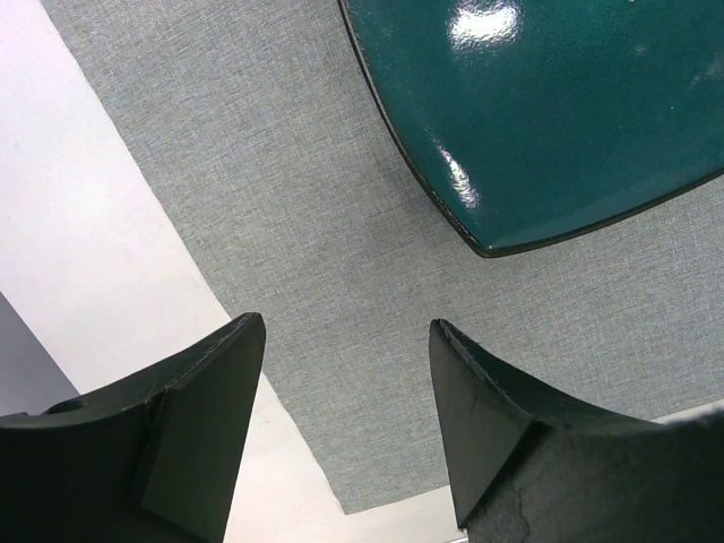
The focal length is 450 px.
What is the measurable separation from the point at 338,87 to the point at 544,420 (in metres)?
0.194

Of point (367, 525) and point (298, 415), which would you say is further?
point (367, 525)

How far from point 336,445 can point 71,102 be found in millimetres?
253

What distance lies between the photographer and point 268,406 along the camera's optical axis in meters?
0.289

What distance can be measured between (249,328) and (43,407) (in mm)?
271

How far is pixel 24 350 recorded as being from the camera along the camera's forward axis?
295 millimetres

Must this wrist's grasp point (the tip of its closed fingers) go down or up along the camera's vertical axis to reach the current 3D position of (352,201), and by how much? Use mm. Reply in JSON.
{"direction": "up", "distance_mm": 57}

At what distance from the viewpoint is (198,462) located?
0.094 metres

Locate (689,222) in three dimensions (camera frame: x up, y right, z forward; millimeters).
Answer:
(27, 166, 221)

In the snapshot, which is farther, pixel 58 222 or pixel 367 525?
pixel 367 525

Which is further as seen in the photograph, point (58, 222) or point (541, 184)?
point (58, 222)

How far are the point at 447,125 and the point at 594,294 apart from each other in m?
0.122

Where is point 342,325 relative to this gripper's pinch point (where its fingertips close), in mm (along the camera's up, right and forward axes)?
(-12, -5, 113)

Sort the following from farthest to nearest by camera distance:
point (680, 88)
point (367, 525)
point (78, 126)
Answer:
point (367, 525) > point (78, 126) > point (680, 88)

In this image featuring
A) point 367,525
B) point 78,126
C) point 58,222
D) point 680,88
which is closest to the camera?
point 680,88

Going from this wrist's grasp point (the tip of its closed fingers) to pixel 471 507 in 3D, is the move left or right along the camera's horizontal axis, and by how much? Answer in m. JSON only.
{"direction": "right", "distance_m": 0.028}

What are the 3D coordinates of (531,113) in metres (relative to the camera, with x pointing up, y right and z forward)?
(0.074, 0.078, 0.200)

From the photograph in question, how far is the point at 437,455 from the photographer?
286mm

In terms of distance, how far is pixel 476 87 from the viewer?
0.653ft

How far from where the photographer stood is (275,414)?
290 mm

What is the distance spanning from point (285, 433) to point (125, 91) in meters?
0.223

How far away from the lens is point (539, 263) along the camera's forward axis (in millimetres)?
237

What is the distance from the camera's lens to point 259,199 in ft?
0.796

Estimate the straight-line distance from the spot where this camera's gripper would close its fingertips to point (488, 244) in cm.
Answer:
9.9

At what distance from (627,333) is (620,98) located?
0.125 metres

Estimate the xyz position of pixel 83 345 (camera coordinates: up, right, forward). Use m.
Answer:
(-0.045, -0.181, 0.288)

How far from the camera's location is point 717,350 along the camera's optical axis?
0.241 m
